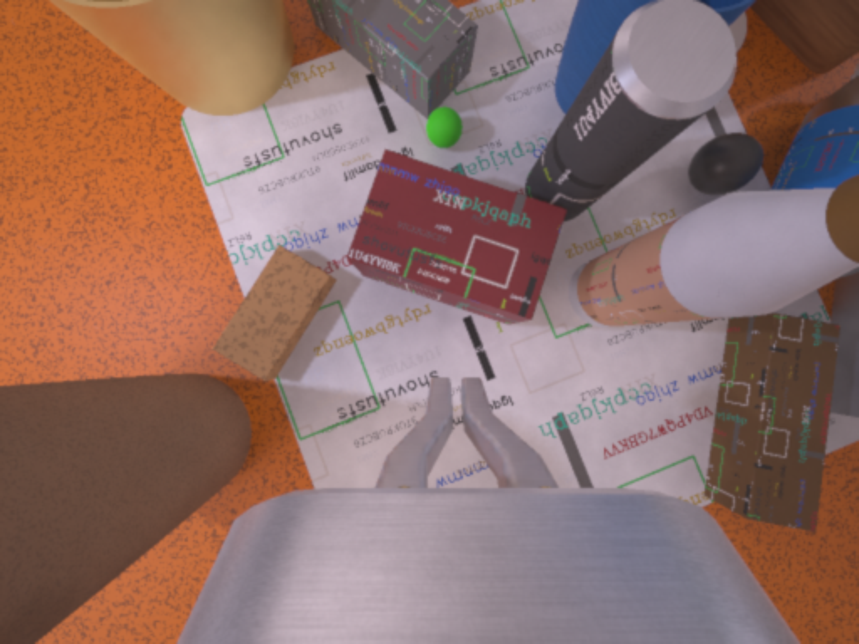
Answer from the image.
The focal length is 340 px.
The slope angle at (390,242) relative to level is 0°.
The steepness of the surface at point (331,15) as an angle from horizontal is 90°.
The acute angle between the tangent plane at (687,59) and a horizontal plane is 0°.
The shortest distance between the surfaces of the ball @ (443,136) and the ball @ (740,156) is 17.6 centimeters.
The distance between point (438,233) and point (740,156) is 22.0 centimeters.
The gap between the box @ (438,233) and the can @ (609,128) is 1.6 centimeters.
